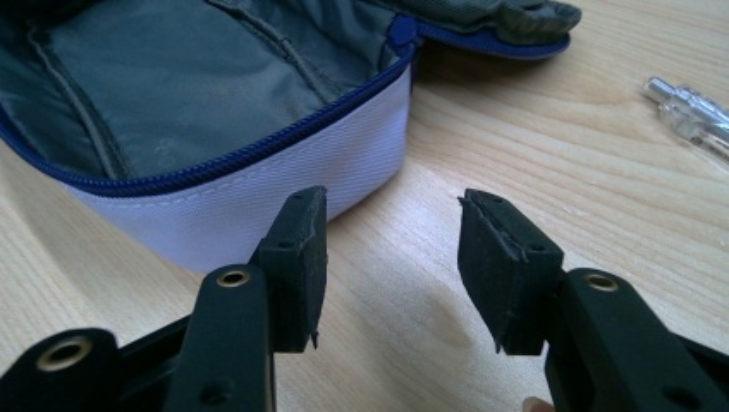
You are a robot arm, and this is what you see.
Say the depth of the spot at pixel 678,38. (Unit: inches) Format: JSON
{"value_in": 7.1}
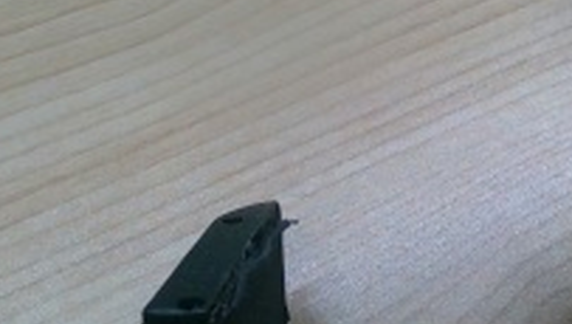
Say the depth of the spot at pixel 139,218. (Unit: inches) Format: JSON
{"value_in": 5.0}
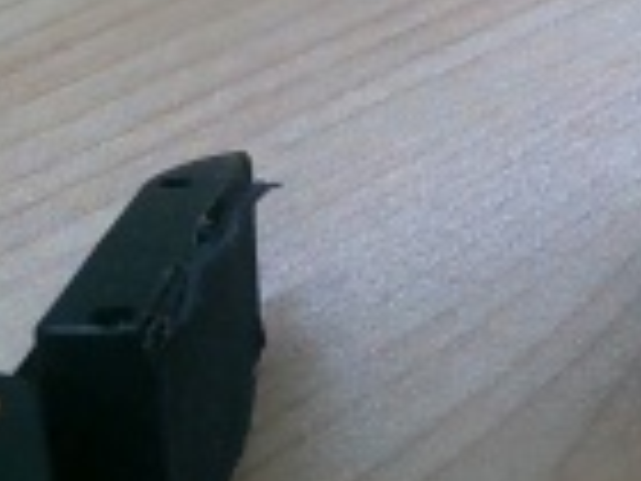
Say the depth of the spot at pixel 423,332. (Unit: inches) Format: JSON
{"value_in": 4.4}
